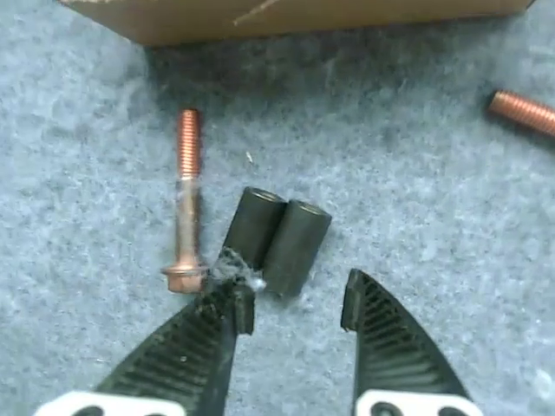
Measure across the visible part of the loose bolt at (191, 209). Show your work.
Real span: about 6.8 cm
Edge pixels: (182, 293), (200, 127)
Apparent span = sqrt((200 - 182)^2 + (293 - 127)^2) = 167 px
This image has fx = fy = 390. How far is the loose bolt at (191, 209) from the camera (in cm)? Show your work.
Depth = focal length * real span / apparent span = 390 * 6.8 / 167 = 15.9 cm
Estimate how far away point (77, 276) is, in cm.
18.2
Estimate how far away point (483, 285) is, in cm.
14.2
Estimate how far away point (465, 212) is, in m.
0.142
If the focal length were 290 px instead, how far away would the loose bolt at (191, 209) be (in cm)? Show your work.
Depth = focal length * real span / apparent span = 290 * 6.8 / 167 = 11.8 cm
